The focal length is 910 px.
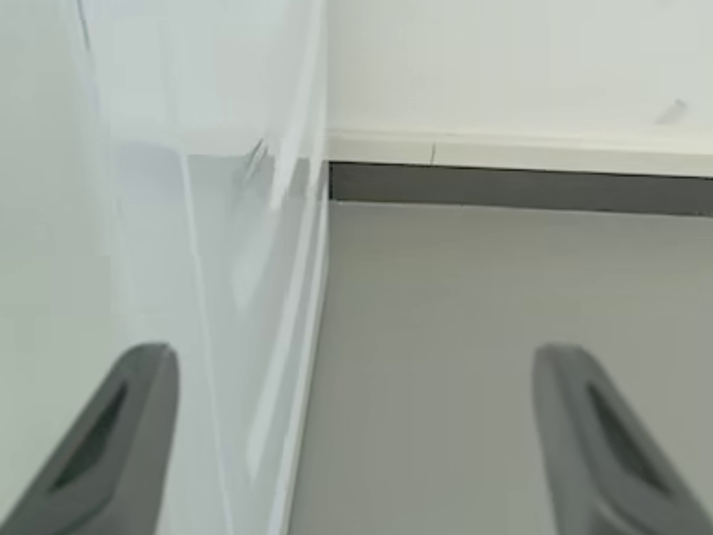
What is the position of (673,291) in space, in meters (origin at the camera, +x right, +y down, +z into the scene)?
(0.272, 0.021, 0.784)

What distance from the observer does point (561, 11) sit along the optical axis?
76.5cm

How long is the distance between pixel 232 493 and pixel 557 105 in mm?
566

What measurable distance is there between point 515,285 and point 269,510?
383 mm

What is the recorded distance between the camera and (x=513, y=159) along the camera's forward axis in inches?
32.77

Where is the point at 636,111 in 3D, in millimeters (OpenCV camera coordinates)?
(245, -137, 808)

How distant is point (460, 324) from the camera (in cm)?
75.4

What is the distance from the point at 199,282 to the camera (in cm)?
27.6

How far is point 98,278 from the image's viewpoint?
206 mm

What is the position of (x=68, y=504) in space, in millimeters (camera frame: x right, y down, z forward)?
(-27, 22, 84)

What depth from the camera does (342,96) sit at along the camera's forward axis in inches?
32.56

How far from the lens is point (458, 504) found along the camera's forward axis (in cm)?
60.5

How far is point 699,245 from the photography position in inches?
32.86

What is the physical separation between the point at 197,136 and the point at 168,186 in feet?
0.125

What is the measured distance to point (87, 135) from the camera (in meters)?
0.185

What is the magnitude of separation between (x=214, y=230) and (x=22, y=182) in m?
0.107
